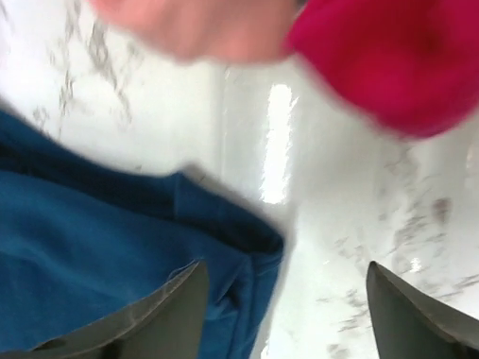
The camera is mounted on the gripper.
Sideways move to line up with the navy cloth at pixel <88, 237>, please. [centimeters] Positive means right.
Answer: -10.4
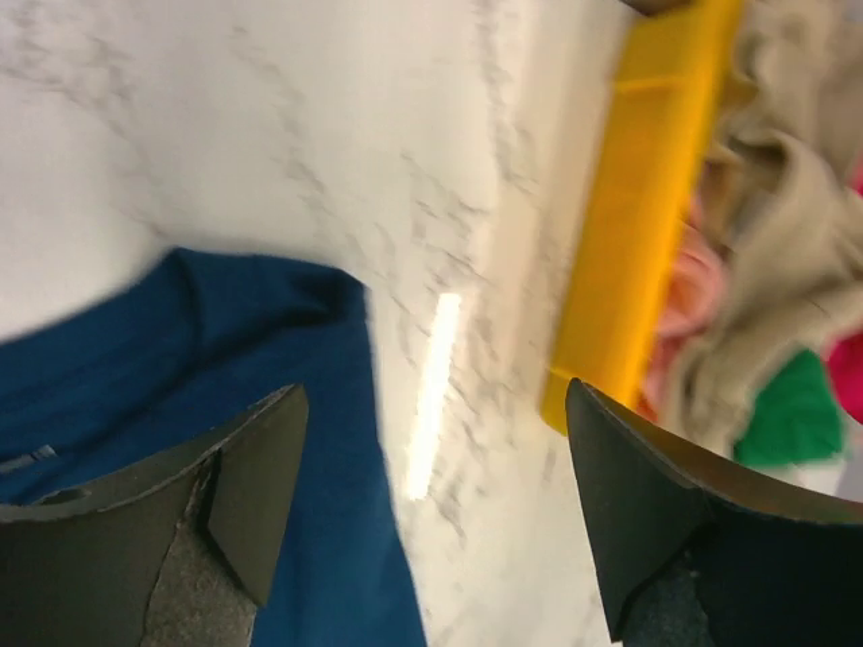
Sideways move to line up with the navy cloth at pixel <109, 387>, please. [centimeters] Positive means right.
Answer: -10.9
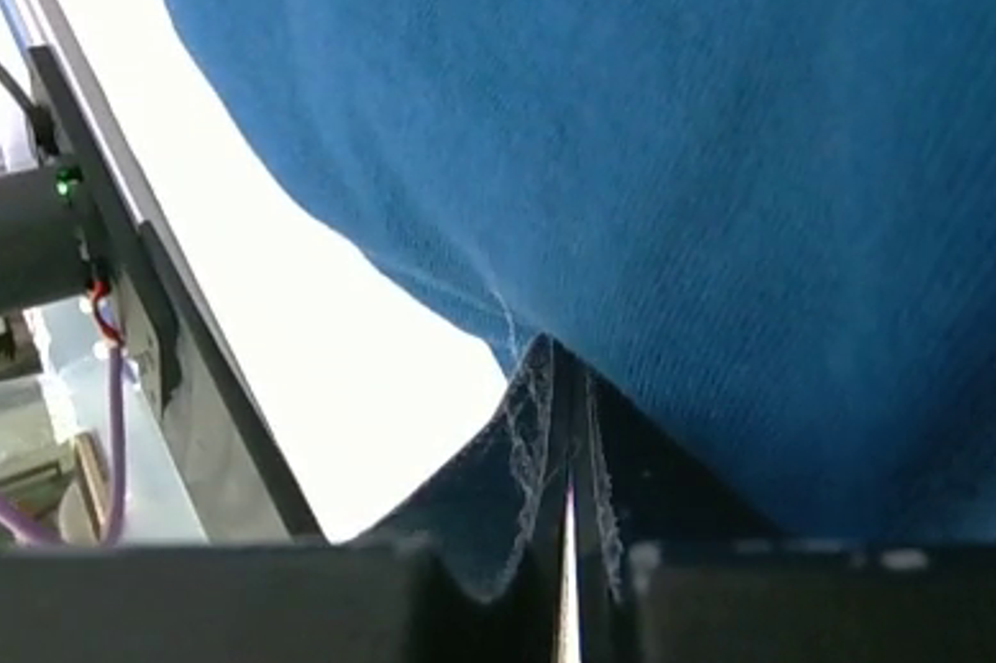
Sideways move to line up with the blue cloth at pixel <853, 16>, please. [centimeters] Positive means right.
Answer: 2.4
